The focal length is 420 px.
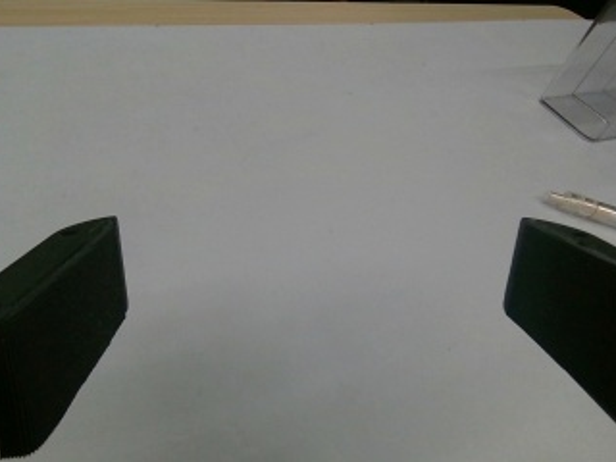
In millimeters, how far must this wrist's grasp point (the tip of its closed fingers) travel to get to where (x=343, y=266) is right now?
97

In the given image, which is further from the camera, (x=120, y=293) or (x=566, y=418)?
(x=566, y=418)

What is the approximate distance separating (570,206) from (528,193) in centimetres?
2.7

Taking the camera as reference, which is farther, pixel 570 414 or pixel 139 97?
pixel 139 97

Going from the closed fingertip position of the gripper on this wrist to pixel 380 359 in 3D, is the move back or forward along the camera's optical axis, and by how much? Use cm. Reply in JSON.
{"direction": "forward", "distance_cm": 6.6}

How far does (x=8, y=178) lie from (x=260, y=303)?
143 millimetres

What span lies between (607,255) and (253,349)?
0.13m

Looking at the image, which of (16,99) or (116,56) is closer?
(16,99)

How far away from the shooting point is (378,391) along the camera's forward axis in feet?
0.56

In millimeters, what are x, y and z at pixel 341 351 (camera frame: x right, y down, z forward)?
(14, 51, 179)

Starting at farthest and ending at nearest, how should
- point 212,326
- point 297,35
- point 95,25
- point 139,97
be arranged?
point 297,35 → point 95,25 → point 139,97 → point 212,326

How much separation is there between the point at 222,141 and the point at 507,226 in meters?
0.18

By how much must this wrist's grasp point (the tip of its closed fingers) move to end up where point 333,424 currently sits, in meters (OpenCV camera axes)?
(0.005, 0.066, 0.045)

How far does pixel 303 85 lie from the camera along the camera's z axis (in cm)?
31.0

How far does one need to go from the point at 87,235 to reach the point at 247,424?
0.10 m

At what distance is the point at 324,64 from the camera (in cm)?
33.8

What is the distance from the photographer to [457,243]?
23.4 cm

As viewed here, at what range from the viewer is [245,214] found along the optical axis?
21.8 cm

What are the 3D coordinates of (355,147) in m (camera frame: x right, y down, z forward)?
(0.030, -0.054, 0.273)

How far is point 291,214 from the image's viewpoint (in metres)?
0.22

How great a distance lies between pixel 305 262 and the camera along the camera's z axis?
0.20 metres

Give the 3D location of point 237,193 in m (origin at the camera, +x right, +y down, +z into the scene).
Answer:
(-0.038, -0.020, 0.227)

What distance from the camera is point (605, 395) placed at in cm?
7.8

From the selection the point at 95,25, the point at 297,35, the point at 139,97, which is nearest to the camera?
the point at 139,97

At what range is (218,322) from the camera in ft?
0.58

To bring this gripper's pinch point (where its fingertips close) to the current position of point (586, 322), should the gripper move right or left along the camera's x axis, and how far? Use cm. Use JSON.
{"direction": "right", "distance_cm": 4.8}

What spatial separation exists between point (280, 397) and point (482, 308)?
0.11 m
